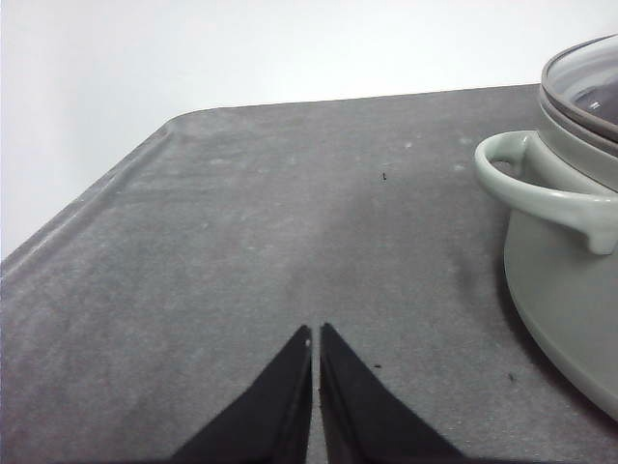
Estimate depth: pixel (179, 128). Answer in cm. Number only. 71.5
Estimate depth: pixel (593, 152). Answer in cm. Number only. 17.0
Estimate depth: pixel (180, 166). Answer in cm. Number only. 56.6
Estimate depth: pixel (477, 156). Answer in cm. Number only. 20.0
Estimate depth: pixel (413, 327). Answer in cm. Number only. 28.9
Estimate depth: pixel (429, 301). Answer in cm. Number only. 30.8
